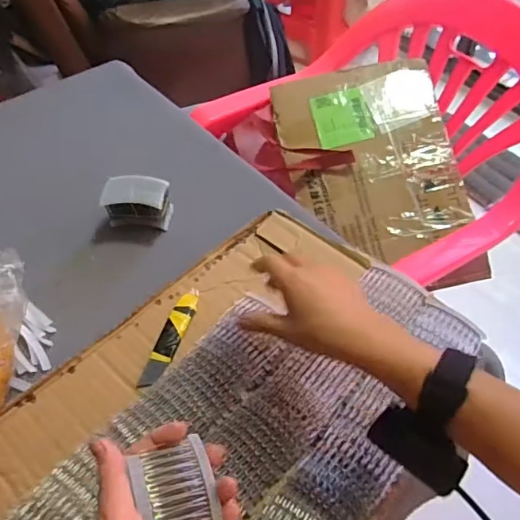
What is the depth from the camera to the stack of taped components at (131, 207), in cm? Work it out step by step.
Opposite edges: (99, 204), (172, 204)
Physical span across the line of sight ≈ 8.2 cm
Span in the image = 172 − 99 = 73 px
Focal length ≈ 510 px
Distance from the camera = focal length × physical span ÷ span in the image = 510 × 8.2 ÷ 73 = 57.3 cm
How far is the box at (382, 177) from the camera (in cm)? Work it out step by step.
Opposite edges: (341, 70), (399, 259)
Physical span across the line of sight ≈ 35.4 cm
Span in the image = √((399 − 341)² + (259 − 70)²) = 198 px
Distance from the camera = focal length × physical span ÷ span in the image = 510 × 35.4 ÷ 198 = 91.2 cm
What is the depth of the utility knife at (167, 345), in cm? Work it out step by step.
Opposite edges: (194, 289), (146, 387)
Physical span across the line of sight ≈ 10.4 cm
Span in the image = √((194 − 146)² + (387 − 289)²) = 109 px
Distance from the camera = focal length × physical span ÷ span in the image = 510 × 10.4 ÷ 109 = 48.7 cm
